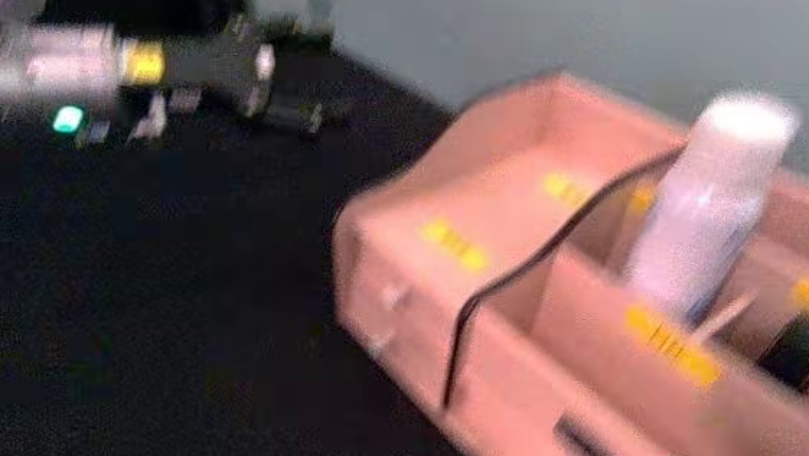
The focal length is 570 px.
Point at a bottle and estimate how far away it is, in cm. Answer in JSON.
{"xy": [705, 211], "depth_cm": 24.1}
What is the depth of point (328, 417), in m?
0.344
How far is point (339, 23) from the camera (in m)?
0.777
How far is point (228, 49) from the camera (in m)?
0.382
